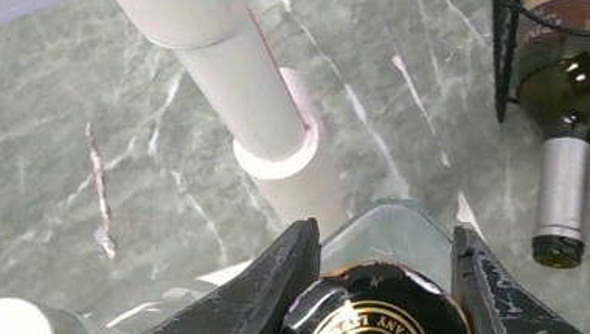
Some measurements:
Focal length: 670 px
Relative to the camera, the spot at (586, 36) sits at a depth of 14.1 inches.
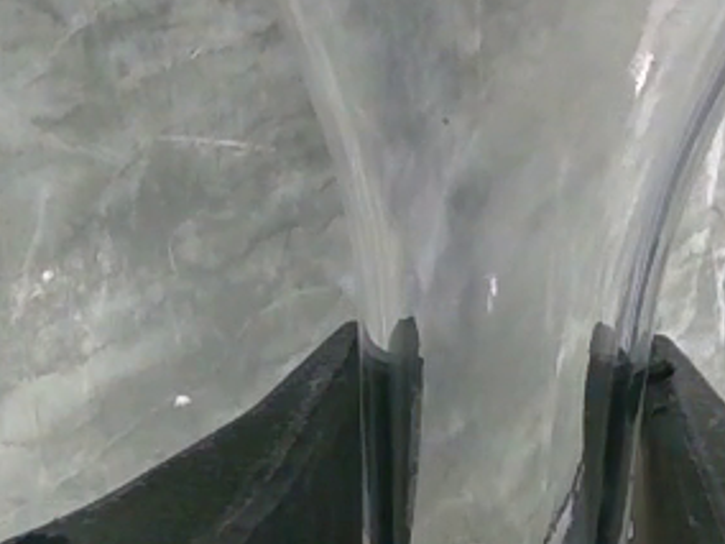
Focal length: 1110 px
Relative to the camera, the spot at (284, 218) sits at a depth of 8.7 inches.
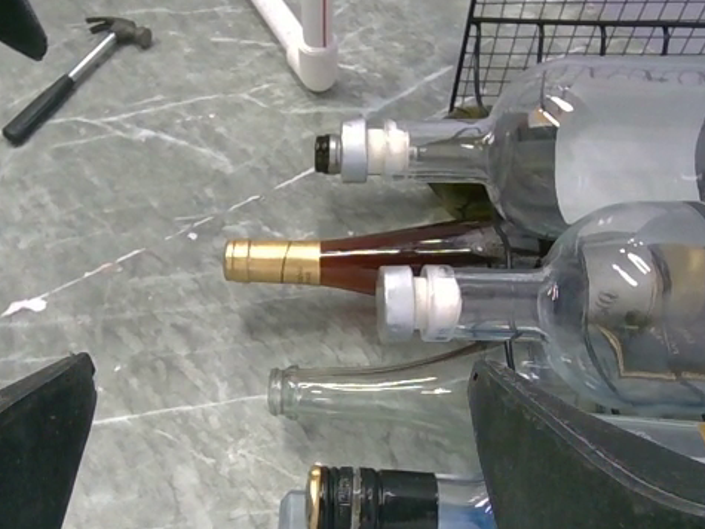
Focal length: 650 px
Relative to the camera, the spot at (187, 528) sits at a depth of 14.9 inches.
